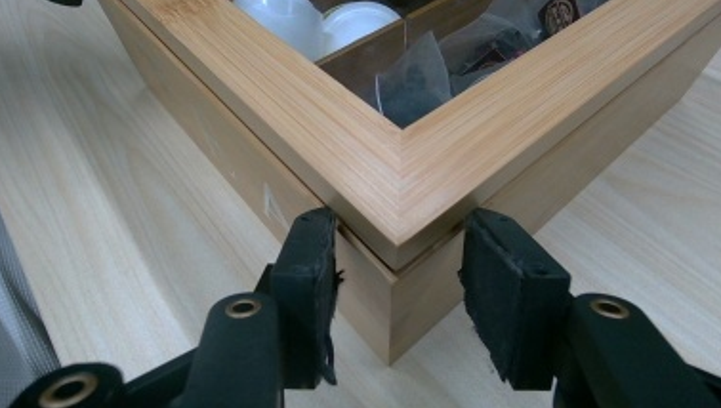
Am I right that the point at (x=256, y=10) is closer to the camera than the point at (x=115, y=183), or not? yes
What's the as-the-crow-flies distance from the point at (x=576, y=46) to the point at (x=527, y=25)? 8.1 cm
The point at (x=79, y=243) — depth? 19.6 cm
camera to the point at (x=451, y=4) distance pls 17.2 cm
